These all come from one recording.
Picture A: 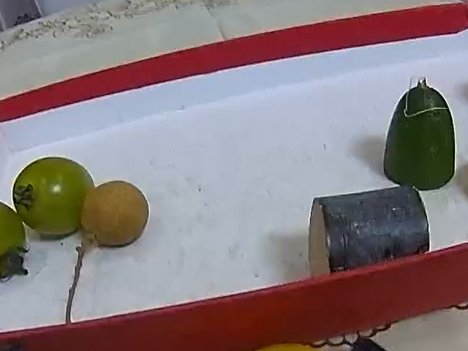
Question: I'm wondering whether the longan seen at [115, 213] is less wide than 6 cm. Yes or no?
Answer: Yes.

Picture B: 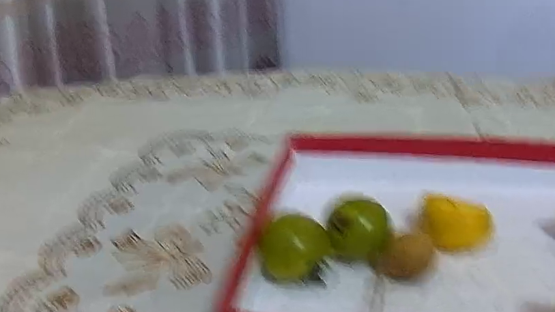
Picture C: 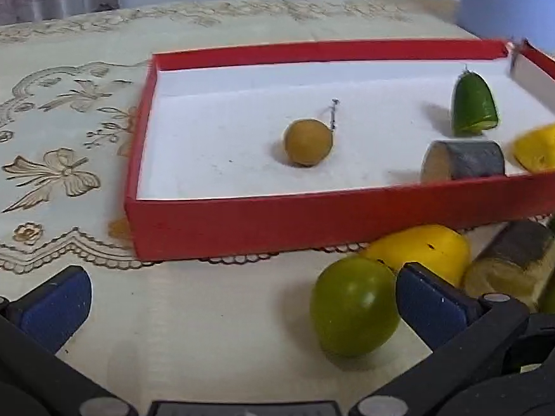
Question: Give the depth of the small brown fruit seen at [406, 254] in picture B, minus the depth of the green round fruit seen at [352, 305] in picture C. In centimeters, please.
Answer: 9.7

